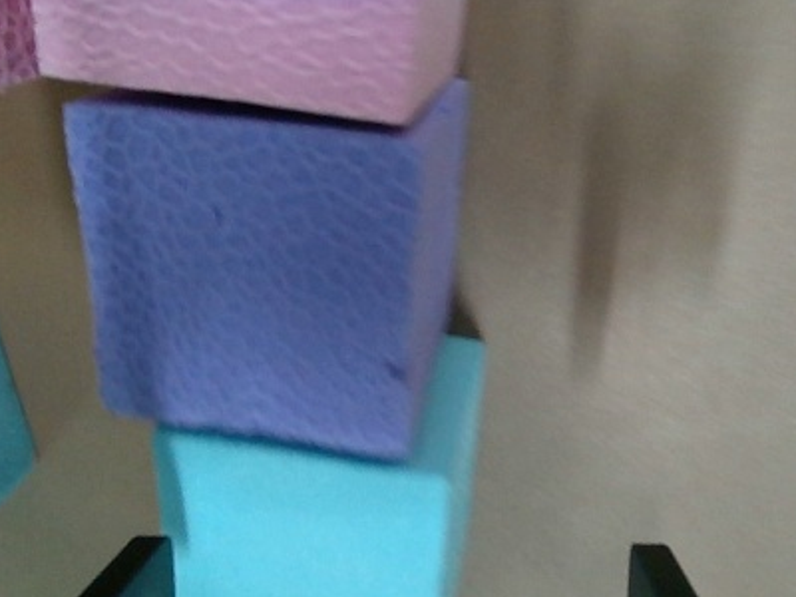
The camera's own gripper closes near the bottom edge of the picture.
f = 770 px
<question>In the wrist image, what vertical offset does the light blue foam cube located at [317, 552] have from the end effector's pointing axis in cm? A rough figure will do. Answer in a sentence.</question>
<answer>I'd say 1cm up.</answer>
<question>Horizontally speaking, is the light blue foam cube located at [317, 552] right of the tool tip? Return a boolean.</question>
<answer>false</answer>
